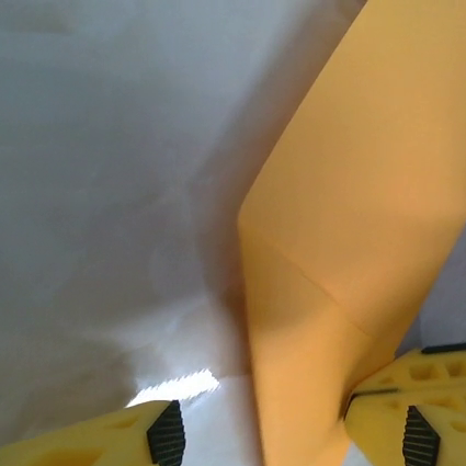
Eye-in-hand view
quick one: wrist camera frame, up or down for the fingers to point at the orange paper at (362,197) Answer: Up
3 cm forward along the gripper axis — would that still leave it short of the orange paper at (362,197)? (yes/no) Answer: Yes
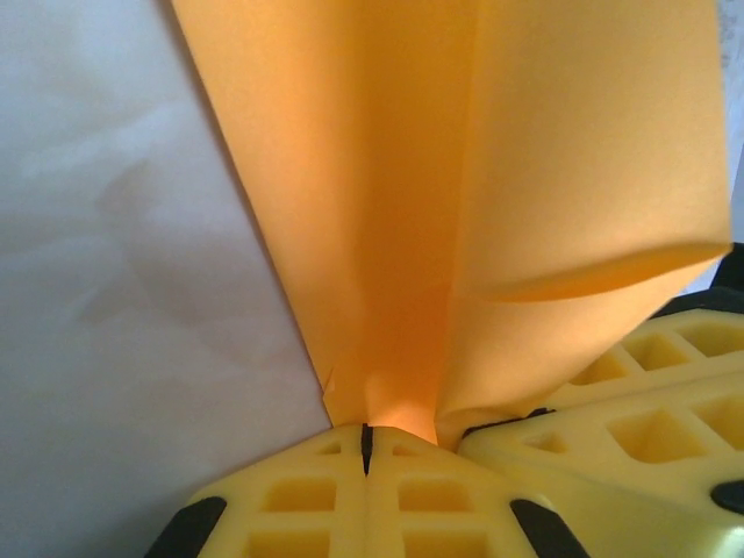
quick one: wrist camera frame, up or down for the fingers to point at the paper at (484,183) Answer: Up
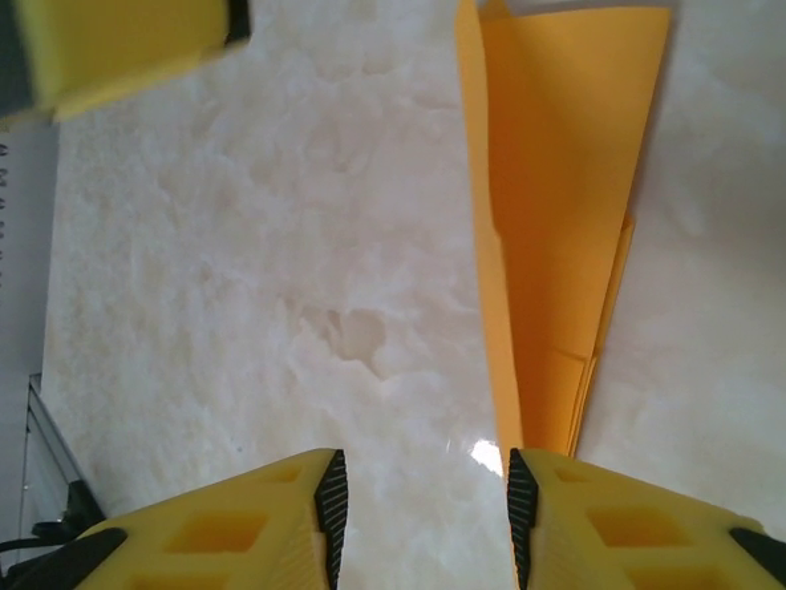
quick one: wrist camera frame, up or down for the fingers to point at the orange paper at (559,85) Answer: Up
